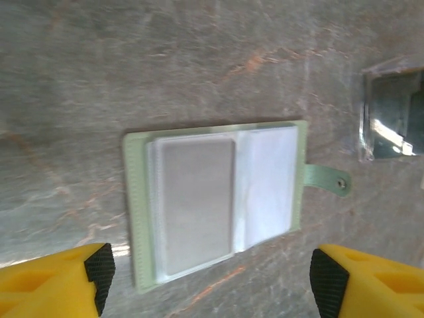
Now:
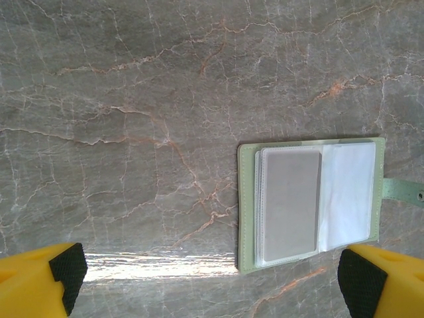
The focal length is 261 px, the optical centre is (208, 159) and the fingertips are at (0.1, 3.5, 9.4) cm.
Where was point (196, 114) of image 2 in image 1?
[50, 93]
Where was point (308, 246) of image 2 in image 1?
[221, 249]
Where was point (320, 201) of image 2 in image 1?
[235, 196]
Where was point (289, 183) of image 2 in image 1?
[195, 179]
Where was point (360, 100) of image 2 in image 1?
[281, 77]
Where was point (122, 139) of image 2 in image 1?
out of view
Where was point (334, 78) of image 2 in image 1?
[251, 49]
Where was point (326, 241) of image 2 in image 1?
[243, 240]
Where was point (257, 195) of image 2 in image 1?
[153, 198]
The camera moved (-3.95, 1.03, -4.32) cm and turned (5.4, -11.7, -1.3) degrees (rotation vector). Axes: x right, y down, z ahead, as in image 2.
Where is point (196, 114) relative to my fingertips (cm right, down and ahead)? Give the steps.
Same point in image 1: (50, 93)
Lens distortion: small
With the camera's turn undone = (50, 93) rotated by (-5.4, 11.7, 1.3) degrees = (119, 121)
Disparity in x = 119 − 196 = -77 px
Pixels from centre = 119 − 208 = -89 px
Depth = (focal length × move right − pixels from centre × move ahead) / disparity = (261 × (-3.95) − (-89) × (-4.32)) / (-77) = (-1030.95 − 384.48) / (-77) = -1415.43 / (-77) = 18.4 cm
Right of the camera = (x − centre x) × depth / focal length = (196 − 208) × 18.4 / 261 = -0.8 cm
Down from the camera = (y − centre y) × depth / focal length = (114 − 159) × 18.4 / 261 = -3.2 cm
From the fingertips = (right, down, depth) − fingertips = (-0.8, -3.2, 18.4) − (0.1, 3.5, 9.4) = (-0.9, -6.7, 9.0) cm
Between the fingers? no
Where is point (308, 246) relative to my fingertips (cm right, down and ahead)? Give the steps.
Same point in image 1: (221, 249)
Lens distortion: small
With the camera's turn undone = (221, 249) rotated by (-5.4, 11.7, 1.3) degrees = (275, 282)
Disparity in y = 282 − 246 = 36 px
Pixels from centre = 282 − 159 = 123 px
Depth = (focal length × move down − pixels from centre × move ahead) / disparity = (261 × 1.03 − 123 × (-4.32)) / 36 = (268.83 − (-531.36)) / 36 = 800.19 / 36 = 22.2 cm
Right of the camera = (x − centre x) × depth / focal length = (308 − 208) × 22.2 / 261 = 8.5 cm
Down from the camera = (y − centre y) × depth / focal length = (246 − 159) × 22.2 / 261 = 7.4 cm
From the fingertips = (right, down, depth) − fingertips = (8.5, 7.4, 22.2) − (0.1, 3.5, 9.4) = (8.4, 3.9, 12.8) cm
Between the fingers? no
